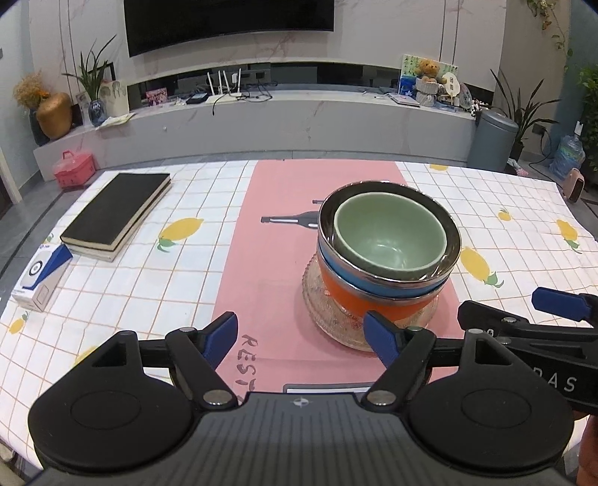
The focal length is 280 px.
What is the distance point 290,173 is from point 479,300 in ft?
1.276

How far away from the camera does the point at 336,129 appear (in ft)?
4.624

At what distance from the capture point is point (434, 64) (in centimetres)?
124.4

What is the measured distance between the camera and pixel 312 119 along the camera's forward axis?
137.1 centimetres

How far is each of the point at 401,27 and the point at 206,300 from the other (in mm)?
1735

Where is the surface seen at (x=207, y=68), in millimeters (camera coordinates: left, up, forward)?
(553, 1080, 1343)

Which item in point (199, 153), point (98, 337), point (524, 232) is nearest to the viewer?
point (98, 337)

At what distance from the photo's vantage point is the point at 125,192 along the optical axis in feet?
1.438

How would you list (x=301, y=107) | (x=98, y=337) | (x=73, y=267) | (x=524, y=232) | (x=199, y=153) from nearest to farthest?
(x=98, y=337) → (x=73, y=267) → (x=524, y=232) → (x=301, y=107) → (x=199, y=153)

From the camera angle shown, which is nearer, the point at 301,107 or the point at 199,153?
the point at 301,107

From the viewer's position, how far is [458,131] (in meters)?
1.353

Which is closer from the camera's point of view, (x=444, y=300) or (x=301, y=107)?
(x=444, y=300)

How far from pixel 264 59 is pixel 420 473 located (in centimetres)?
174.3

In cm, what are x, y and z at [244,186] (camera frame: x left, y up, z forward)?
(9.8, 11.2, 48.1)

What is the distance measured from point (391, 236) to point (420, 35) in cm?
167.7

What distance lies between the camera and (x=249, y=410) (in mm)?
55

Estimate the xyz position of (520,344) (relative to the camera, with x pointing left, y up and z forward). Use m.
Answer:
(-0.111, -0.048, 0.102)

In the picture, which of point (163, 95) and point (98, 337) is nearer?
point (98, 337)

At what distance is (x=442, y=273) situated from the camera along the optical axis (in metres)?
0.194

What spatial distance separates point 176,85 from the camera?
1.419m

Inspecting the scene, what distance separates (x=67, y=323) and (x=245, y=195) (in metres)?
0.347

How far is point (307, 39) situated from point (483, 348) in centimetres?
169.1

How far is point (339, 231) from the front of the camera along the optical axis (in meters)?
0.227
